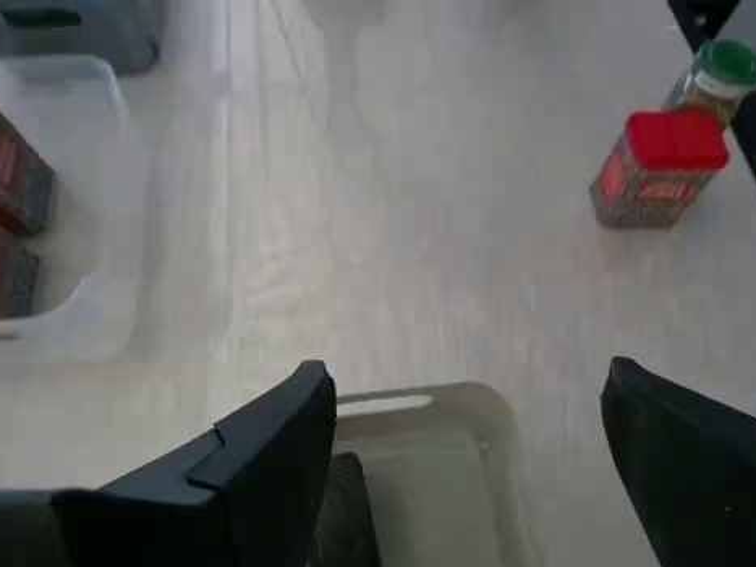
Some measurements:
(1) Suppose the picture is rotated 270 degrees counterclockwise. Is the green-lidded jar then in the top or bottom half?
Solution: Bottom
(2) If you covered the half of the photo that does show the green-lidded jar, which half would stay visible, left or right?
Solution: Left
